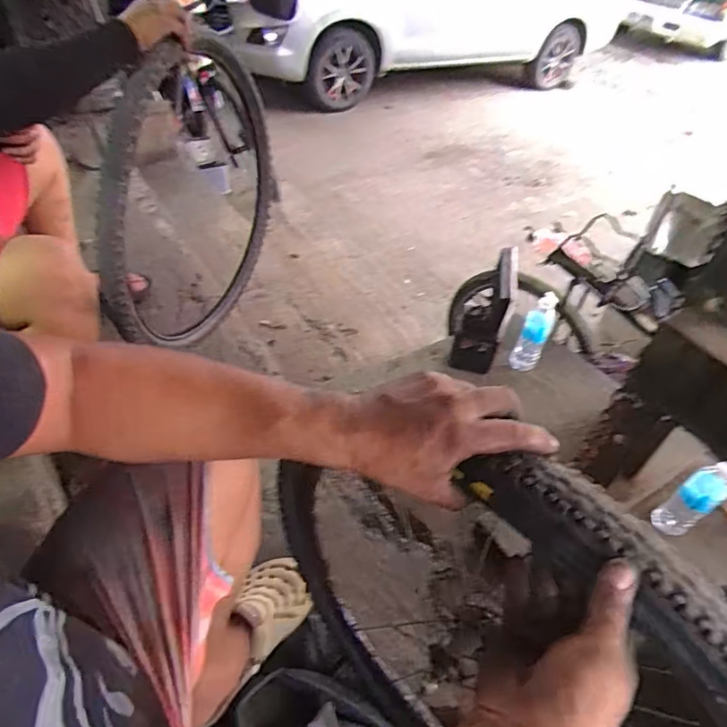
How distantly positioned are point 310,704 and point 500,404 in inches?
25.58

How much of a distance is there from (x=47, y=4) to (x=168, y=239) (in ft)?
3.017

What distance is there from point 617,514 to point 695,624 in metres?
0.080

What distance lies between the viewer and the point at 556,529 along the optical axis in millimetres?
388

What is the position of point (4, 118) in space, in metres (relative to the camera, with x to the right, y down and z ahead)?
(-0.511, -0.349, 0.751)

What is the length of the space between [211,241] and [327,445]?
185.7 cm

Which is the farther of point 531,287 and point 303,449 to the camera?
point 531,287

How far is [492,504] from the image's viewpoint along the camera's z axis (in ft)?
1.368

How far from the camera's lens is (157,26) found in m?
0.807

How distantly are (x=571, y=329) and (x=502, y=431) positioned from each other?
1.417m

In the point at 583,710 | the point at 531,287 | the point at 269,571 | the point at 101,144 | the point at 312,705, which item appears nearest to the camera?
the point at 583,710

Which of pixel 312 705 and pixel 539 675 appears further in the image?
pixel 312 705

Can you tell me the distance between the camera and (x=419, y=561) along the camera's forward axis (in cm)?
103.0

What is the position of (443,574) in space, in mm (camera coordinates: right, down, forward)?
(155, 408, 1019)

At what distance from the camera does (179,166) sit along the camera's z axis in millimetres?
2578

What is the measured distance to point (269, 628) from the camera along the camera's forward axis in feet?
2.753

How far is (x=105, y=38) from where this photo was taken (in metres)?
0.797

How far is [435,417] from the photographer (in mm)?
406

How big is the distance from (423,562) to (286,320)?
3.323ft

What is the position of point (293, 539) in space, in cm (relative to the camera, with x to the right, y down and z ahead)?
(-10.7, 26.8, 80.2)

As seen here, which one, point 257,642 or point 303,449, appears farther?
point 257,642

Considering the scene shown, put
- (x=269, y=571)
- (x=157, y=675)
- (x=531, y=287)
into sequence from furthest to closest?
(x=531, y=287) > (x=269, y=571) > (x=157, y=675)

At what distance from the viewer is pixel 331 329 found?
178.9cm
